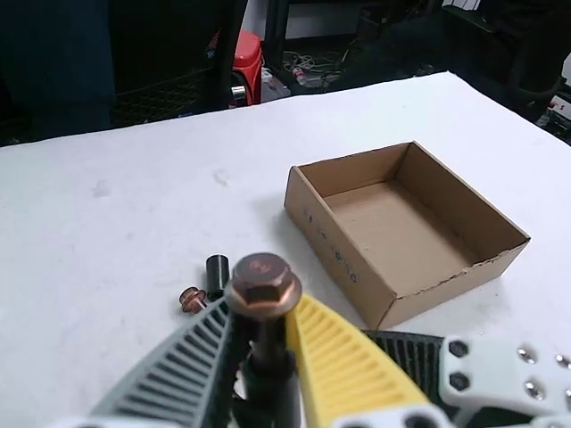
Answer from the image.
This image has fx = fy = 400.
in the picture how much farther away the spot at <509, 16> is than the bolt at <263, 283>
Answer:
About 1256 millimetres.
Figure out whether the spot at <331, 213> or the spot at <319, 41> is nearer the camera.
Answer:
The spot at <331, 213>.
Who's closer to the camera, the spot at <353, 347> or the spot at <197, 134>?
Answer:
The spot at <353, 347>.
